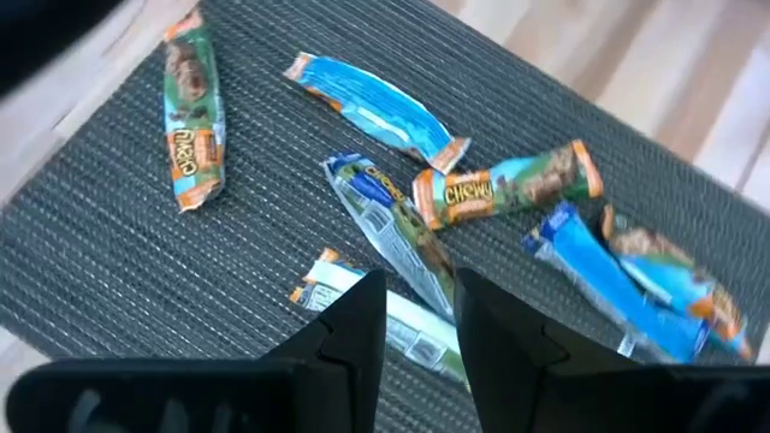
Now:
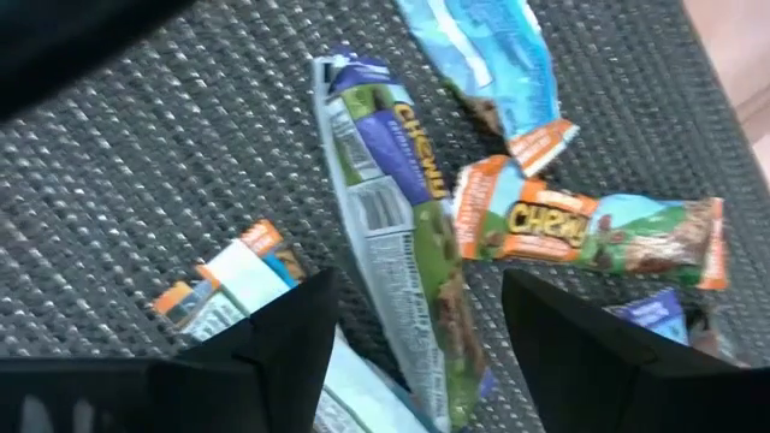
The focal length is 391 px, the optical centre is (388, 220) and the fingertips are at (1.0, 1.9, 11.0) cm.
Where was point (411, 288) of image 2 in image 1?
[406, 249]
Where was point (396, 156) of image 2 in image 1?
[372, 189]
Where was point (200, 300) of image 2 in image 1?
[309, 291]
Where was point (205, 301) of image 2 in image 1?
[311, 291]
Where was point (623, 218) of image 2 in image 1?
[511, 173]
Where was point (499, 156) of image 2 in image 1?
[427, 170]
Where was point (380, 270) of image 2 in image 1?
[392, 249]
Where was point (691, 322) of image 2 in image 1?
[598, 228]
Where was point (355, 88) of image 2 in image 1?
[342, 168]
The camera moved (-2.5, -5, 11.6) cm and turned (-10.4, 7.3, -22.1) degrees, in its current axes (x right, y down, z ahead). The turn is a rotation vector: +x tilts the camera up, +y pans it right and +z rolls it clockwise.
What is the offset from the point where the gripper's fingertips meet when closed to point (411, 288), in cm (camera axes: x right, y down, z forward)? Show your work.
Match in image 1: (406, 249)
Lens distortion: small
Corrected for the turn = (406, 249) rotated by (10.4, -7.3, 22.1) degrees = (358, 175)
Shift in y = 175 - 288 = -113 px
Pixels from centre = 175 - 220 = -45 px
Depth = (focal length * move down - pixels from centre * move ahead) / shift = (391 * (-5) - (-45) * 11.6) / (-113) = (-1955 - (-522)) / (-113) = -1433 / (-113) = 12.7 cm
Right of the camera = (x - centre x) * depth / focal length = (411 - 388) * 12.7 / 391 = 0.7 cm
Down from the camera = (y - centre y) * depth / focal length = (288 - 220) * 12.7 / 391 = 2.2 cm
From the fingertips = (right, down, depth) - fingertips = (0.7, 2.2, 12.7) - (1.0, 1.9, 11.0) = (-0.3, 0.3, 1.7) cm
Would the fingertips close on that exact spot? no
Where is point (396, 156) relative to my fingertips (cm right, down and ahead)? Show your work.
Match in image 1: (372, 189)
Lens distortion: small
Corrected for the turn = (372, 189) rotated by (10.4, -7.3, 22.1) degrees = (349, 103)
Shift in y = 103 - 156 = -53 px
Pixels from centre = 103 - 220 = -117 px
Depth = (focal length * move down - pixels from centre * move ahead) / shift = (391 * (-5) - (-117) * 11.6) / (-53) = (-1955 - (-1357.2)) / (-53) = -597.8 / (-53) = 11.3 cm
Right of the camera = (x - centre x) * depth / focal length = (396 - 388) * 11.3 / 391 = 0.2 cm
Down from the camera = (y - centre y) * depth / focal length = (156 - 220) * 11.3 / 391 = -1.8 cm
From the fingertips = (right, down, depth) - fingertips = (0.2, -1.8, 11.3) - (1.0, 1.9, 11.0) = (-0.8, -3.7, 0.3) cm
Would the fingertips close on that exact spot? no
